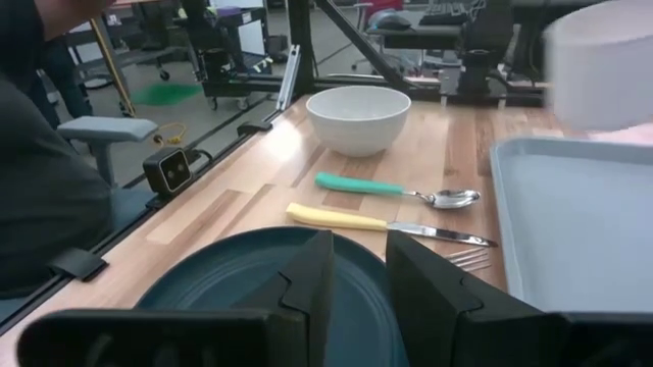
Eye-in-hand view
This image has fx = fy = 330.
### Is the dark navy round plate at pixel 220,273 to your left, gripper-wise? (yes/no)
yes

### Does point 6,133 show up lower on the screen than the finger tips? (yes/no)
No.

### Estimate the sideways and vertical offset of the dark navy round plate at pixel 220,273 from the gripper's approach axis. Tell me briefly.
Shift 10.1 centimetres to the left and 11.5 centimetres down.

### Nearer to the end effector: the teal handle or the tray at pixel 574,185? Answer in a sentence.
When the tray at pixel 574,185 and the teal handle are compared by distance to the fingertips, the closer is the teal handle.

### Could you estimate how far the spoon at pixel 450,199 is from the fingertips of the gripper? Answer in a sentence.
The separation between the fingertips and the spoon measures 29.2 centimetres.

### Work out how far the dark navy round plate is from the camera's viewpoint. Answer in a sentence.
The estimated depth of the dark navy round plate from the camera is 28.3 centimetres.

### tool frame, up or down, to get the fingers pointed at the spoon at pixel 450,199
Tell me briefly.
It's down.

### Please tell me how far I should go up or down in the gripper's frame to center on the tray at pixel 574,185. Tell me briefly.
Move 8.5 centimetres down.

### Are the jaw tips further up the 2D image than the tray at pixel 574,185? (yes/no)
No.

